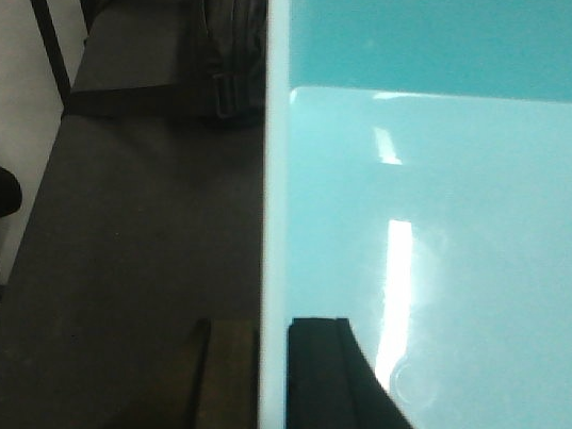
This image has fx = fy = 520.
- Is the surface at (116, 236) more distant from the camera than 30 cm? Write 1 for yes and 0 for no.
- 1
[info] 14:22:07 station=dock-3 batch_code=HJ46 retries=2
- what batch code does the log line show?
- HJ46
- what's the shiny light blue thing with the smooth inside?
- a plastic bin or tub
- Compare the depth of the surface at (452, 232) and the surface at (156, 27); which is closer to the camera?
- The surface at (452, 232)
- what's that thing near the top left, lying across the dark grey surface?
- it's a black strap with a buckle on it.
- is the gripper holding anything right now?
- nothing that can be seen
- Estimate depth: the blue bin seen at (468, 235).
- 20.1 cm
